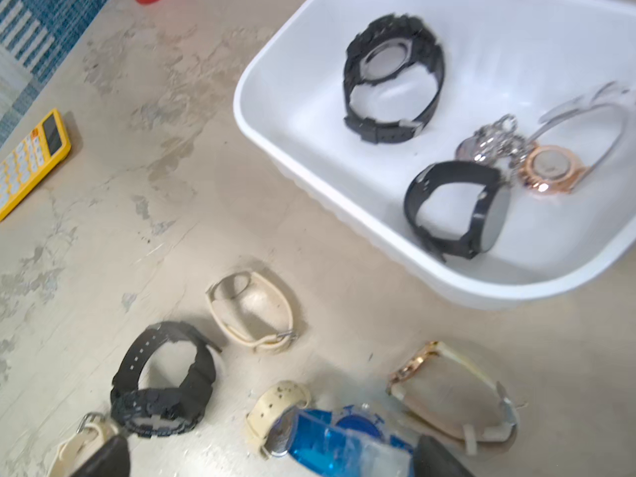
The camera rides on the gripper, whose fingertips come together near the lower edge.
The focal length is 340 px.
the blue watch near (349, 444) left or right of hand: right
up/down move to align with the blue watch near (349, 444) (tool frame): 37 millimeters down
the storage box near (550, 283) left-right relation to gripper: right
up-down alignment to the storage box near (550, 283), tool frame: 19 millimeters up
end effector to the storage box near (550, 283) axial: 63 millimeters
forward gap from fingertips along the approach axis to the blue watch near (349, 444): 33 millimeters
